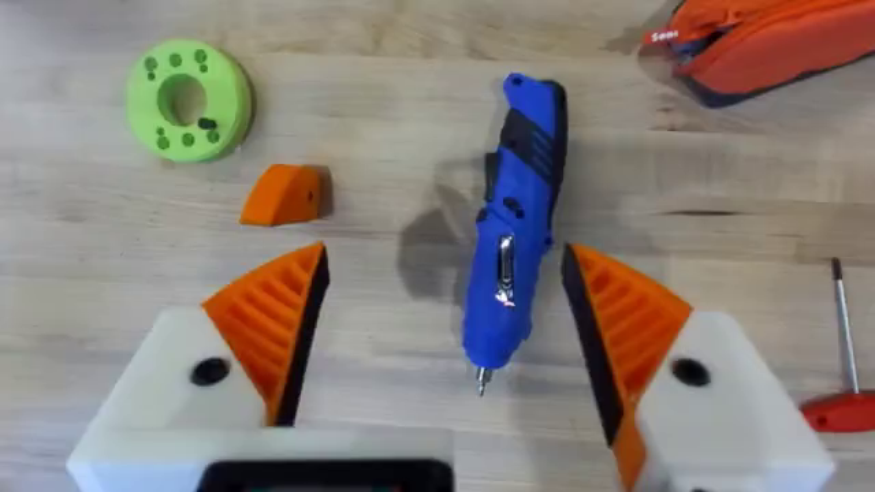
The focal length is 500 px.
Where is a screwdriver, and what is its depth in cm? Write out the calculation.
Pixel: (513, 233)
Opposite edges: (475, 229), (551, 241)
Apparent size = sqrt((551 - 475)**2 + (241 - 229)**2) = 77 px
Real size ~ 5.3 cm
Depth = focal length * real size / apparent size = 500 * 5.3 / 77 = 34.4 cm
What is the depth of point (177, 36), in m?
0.378
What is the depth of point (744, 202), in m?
0.366
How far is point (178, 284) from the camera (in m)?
0.395
